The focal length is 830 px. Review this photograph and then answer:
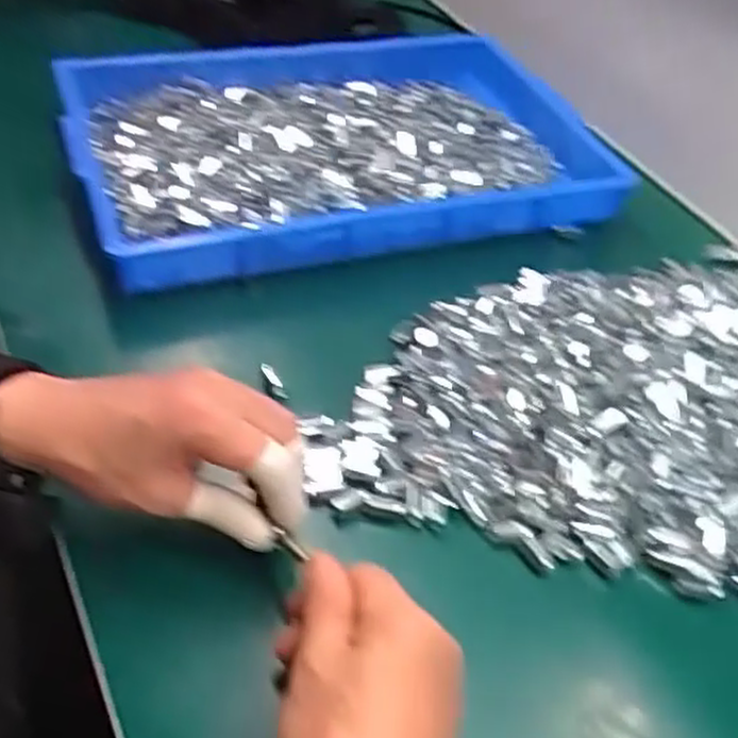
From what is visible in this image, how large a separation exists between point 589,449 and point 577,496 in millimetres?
28

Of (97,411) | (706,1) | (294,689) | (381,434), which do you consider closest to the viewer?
(294,689)

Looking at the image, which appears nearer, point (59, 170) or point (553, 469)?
point (553, 469)

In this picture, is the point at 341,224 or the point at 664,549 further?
the point at 341,224

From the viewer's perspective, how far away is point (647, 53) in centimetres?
102.7

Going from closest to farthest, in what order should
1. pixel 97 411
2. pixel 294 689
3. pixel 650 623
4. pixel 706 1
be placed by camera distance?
pixel 294 689
pixel 97 411
pixel 650 623
pixel 706 1

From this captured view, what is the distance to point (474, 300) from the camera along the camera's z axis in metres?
0.59

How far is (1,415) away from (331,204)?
1.004ft

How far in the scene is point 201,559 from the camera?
0.45 metres

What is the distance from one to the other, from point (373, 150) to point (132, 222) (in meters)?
0.21

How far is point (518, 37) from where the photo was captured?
3.381ft

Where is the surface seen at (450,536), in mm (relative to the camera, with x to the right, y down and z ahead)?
(46, 95, 469)

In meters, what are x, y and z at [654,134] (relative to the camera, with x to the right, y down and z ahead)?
(0.408, -0.334, 1.194)

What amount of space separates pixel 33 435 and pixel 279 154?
1.181ft

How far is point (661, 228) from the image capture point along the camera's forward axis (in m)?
0.69

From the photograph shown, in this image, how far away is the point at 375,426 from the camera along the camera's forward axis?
0.52 metres

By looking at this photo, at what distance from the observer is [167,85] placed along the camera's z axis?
2.486 feet

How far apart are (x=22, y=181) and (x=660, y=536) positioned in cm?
56.1

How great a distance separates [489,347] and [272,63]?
396mm

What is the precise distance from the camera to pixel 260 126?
2.329ft

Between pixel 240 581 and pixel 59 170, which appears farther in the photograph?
pixel 59 170

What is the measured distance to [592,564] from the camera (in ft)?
1.51

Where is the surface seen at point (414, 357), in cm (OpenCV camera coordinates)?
(3.0, -0.7, 55.5)
